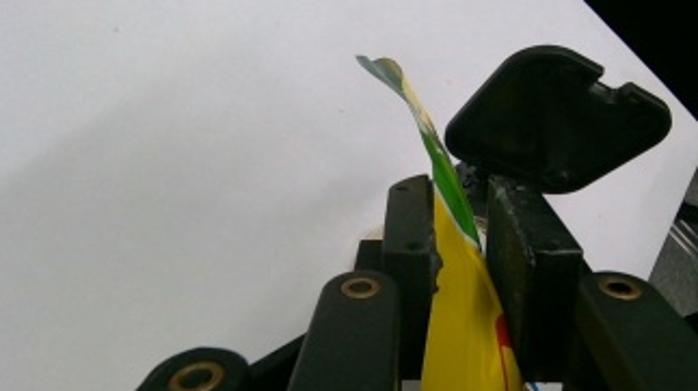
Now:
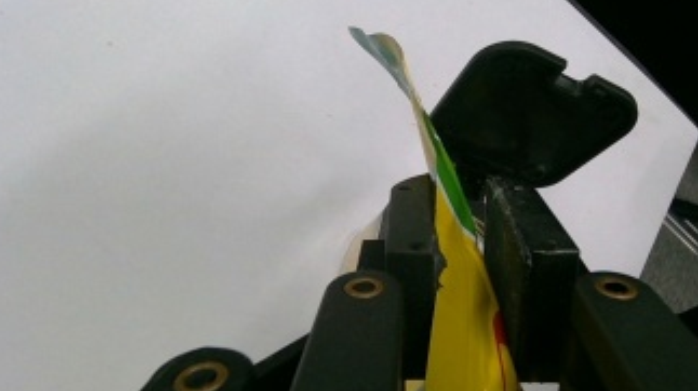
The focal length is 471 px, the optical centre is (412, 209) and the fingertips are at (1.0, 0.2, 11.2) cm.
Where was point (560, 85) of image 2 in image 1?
[594, 92]
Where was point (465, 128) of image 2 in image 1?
[488, 132]
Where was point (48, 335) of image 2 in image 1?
[49, 333]
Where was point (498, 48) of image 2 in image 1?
[534, 52]
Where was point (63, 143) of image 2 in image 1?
[67, 133]
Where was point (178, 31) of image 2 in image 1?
[187, 17]
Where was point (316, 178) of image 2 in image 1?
[326, 175]
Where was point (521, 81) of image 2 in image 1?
[555, 86]
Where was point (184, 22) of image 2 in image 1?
[193, 8]
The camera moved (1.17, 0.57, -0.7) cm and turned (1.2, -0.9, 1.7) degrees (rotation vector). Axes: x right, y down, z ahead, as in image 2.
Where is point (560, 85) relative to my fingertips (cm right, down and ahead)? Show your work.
Match in image 1: (594, 92)
Lens distortion: small
Corrected for the turn = (594, 92) rotated by (-1.2, 0.9, -1.7) degrees = (598, 96)
Disparity in x = 598 - 560 = 38 px
Pixels from centre = 598 - 412 = 186 px
Depth = (focal length · move right - pixels from centre · move ahead) / disparity = (471 · 1.17 - 186 · (-0.7)) / 38 = (551.07 - (-130.2)) / 38 = 681.27 / 38 = 17.9 cm
Right of the camera = (x - centre x) · depth / focal length = (560 - 412) · 17.9 / 471 = 5.6 cm
Down from the camera = (y - centre y) · depth / focal length = (85 - 209) · 17.9 / 471 = -4.7 cm
Offset = (right, down, depth) - fingertips = (5.6, -4.7, 17.9) - (1.0, 0.2, 11.2) = (4.6, -4.9, 6.7) cm
If I closed now, would that point be between the fingertips? no
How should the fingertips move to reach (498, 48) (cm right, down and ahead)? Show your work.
Match in image 1: (534, 52)
Lens distortion: small
Corrected for the turn = (534, 52) rotated by (-1.2, 0.9, -1.7) degrees = (537, 59)
Disparity in x = 537 - 498 = 39 px
Pixels from centre = 537 - 412 = 125 px
Depth = (focal length · move right - pixels from centre · move ahead) / disparity = (471 · 1.17 - 125 · (-0.7)) / 39 = (551.07 - (-87.5)) / 39 = 638.57 / 39 = 16.4 cm
Right of the camera = (x - centre x) · depth / focal length = (498 - 412) · 16.4 / 471 = 3.0 cm
Down from the camera = (y - centre y) · depth / focal length = (48 - 209) · 16.4 / 471 = -5.6 cm
Offset = (right, down, depth) - fingertips = (3.0, -5.6, 16.4) - (1.0, 0.2, 11.2) = (2.0, -5.8, 5.2) cm
If I closed now, would that point be between the fingertips? no
